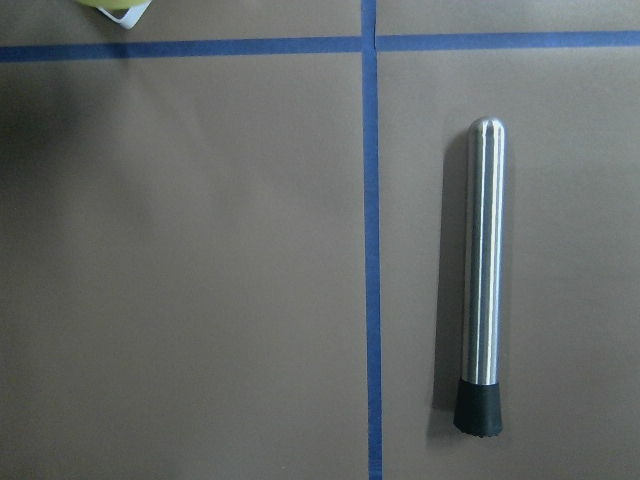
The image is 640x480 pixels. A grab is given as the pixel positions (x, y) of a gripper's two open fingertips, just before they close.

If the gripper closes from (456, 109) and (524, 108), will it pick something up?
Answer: No

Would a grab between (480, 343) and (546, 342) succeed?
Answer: No

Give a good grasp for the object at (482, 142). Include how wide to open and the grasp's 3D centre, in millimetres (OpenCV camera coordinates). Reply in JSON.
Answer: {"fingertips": [[446, 275], [511, 277]], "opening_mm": 45, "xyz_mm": [108, 23, 318]}

